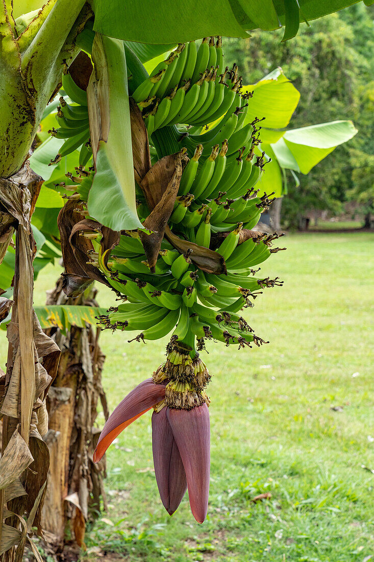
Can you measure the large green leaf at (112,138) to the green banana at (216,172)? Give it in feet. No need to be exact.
1 ft
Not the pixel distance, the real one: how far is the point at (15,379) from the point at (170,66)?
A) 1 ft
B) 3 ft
B
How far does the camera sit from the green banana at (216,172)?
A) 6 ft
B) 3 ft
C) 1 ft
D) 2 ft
A
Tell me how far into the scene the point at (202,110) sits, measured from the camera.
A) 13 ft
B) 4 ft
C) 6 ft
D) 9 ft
C
